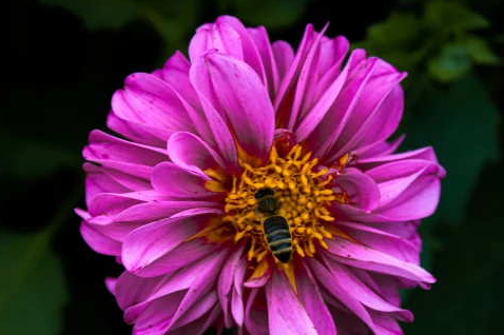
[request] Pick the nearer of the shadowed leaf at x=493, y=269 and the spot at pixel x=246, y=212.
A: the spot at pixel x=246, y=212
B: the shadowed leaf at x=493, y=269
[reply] A
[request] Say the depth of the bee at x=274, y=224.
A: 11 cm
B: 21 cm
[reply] B
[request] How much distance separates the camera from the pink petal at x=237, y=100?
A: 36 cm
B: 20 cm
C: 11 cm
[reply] B
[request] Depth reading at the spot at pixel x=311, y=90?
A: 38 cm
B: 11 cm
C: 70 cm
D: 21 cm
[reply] D
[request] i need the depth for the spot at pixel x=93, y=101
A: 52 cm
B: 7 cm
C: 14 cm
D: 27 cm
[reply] D
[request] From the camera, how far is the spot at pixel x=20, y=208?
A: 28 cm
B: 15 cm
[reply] A
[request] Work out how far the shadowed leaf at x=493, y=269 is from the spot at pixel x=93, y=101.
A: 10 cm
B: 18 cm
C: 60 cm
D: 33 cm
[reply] A
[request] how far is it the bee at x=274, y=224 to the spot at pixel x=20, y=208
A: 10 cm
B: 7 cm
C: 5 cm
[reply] A
